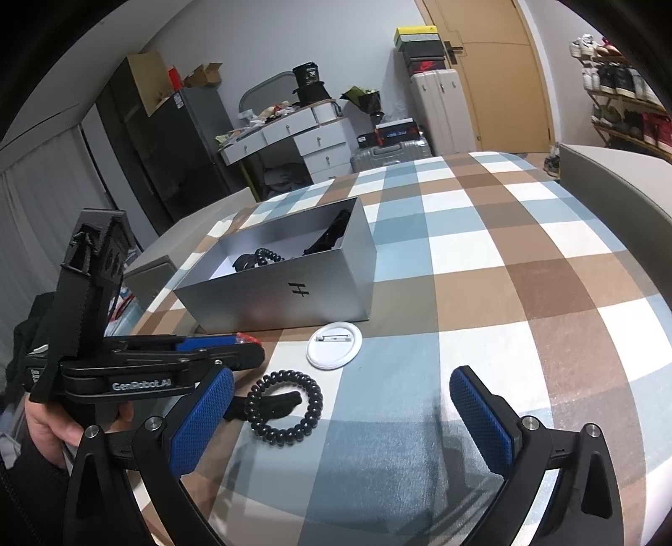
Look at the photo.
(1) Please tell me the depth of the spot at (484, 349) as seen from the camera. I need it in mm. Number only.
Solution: 138
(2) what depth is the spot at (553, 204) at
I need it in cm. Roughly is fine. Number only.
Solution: 22
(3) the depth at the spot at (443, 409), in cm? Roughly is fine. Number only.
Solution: 12
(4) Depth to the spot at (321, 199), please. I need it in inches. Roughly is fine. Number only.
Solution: 18
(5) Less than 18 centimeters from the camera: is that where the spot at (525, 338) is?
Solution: yes
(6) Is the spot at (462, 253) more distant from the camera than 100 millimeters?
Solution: yes
